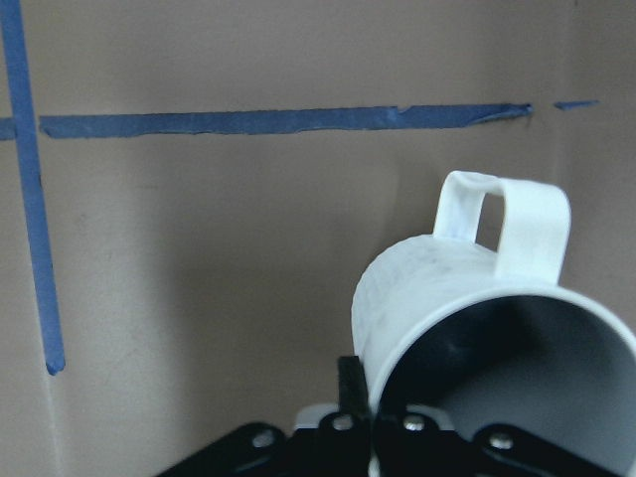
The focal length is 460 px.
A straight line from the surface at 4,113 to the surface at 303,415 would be 18.5cm long.
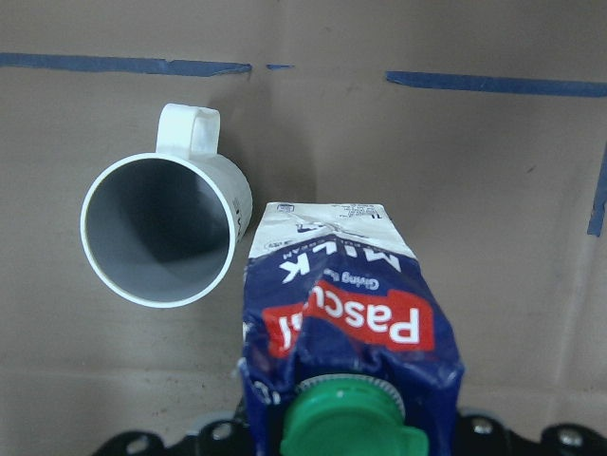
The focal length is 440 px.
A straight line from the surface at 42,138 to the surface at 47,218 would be 5.9cm long.
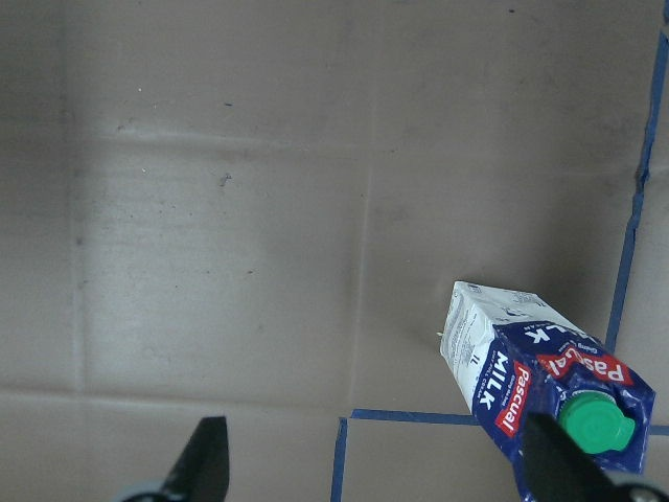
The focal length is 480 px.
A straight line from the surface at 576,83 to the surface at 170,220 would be 35.9cm long.
